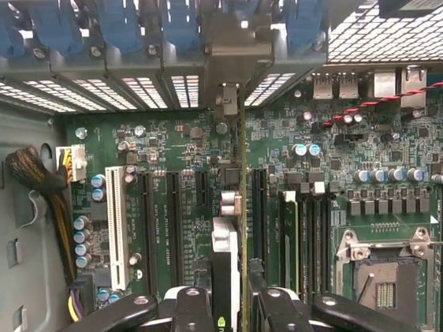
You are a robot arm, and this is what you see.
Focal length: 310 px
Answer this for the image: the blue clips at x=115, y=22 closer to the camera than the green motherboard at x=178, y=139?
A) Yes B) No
A) Yes
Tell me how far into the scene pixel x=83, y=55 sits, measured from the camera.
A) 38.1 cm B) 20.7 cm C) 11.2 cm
C) 11.2 cm
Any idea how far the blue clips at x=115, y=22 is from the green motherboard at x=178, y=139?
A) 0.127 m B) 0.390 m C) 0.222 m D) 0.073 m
A) 0.127 m
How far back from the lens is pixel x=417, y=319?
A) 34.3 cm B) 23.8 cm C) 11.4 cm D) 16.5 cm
B) 23.8 cm
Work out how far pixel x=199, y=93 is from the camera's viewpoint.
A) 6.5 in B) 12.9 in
A) 6.5 in
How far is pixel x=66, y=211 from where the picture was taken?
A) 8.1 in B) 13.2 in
A) 8.1 in
